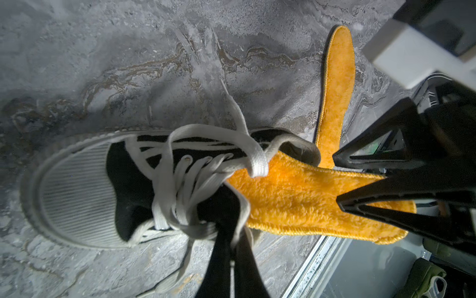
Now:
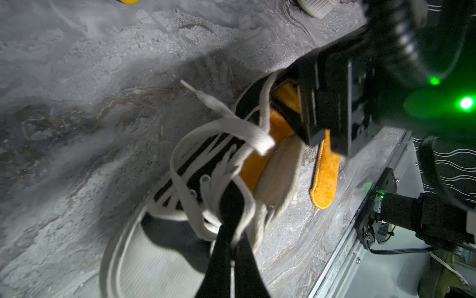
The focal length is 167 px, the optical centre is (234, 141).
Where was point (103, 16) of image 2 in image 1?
out of view
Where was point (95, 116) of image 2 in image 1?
[80, 103]
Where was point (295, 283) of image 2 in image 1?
[297, 241]
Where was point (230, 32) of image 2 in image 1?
out of view
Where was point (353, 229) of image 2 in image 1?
hidden
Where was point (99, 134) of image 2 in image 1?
[89, 120]
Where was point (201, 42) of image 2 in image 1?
[180, 9]
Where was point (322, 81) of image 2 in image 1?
moved
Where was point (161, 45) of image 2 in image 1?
[136, 18]
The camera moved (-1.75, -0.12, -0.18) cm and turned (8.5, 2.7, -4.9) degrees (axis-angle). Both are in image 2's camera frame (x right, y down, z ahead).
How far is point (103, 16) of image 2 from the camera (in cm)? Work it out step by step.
In image 1: out of view, so can't triangulate
Estimated depth ≈ 14.4 cm
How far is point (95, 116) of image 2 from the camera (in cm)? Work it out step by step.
In image 1: (80, 103)
Lens distortion: small
Corrected for the turn = (80, 103) rotated by (-8.5, -2.7, 4.9) degrees = (72, 114)
Disparity in x = 72 − 95 = -23 px
Pixels from centre = 72 − 234 = -162 px
Depth = (focal length × move right − pixels from centre × move ahead) / disparity = (167 × (-1.75) − (-162) × (-0.18)) / (-23) = (-292.25 − 29.16) / (-23) = -321.41 / (-23) = 14.0 cm
